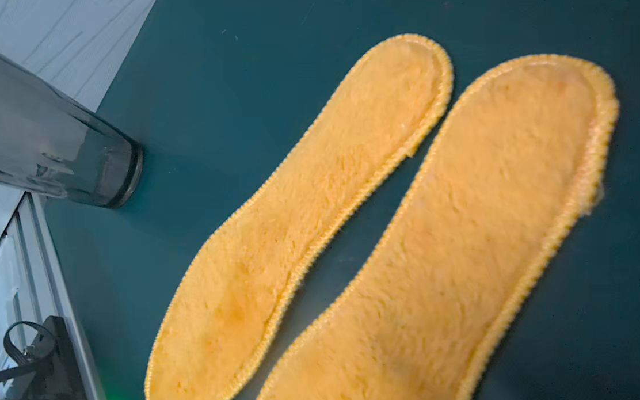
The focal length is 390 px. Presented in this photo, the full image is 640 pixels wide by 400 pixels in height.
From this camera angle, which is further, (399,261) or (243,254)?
(243,254)

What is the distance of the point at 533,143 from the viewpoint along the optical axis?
15.4cm

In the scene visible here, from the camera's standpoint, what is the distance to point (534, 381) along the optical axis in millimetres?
129

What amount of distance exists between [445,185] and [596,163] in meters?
0.049

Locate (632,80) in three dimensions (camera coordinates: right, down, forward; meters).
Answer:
(0.108, -0.038, 0.148)

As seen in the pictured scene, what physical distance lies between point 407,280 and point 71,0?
0.439 meters

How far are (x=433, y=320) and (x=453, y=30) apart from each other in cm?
12.8

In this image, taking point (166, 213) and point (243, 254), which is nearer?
point (243, 254)

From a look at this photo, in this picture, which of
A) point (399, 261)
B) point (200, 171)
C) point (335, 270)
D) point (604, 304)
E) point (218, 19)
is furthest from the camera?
point (218, 19)

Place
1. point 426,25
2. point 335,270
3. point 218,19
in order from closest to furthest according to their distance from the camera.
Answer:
1. point 335,270
2. point 426,25
3. point 218,19

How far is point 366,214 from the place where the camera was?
18.5cm

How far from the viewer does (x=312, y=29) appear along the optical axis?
0.830 feet

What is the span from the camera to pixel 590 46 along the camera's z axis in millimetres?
160

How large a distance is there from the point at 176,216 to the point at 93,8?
0.936 ft

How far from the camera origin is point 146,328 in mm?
246

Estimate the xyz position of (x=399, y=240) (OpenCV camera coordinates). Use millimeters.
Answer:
(33, 17, 167)

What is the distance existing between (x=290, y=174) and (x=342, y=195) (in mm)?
40

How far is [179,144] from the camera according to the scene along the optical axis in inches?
11.63

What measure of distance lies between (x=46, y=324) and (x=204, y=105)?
216 mm

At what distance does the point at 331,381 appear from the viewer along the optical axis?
0.161m

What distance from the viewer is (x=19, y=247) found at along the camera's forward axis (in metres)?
0.411

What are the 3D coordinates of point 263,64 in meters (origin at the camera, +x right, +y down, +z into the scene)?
(-0.039, -0.085, 0.269)
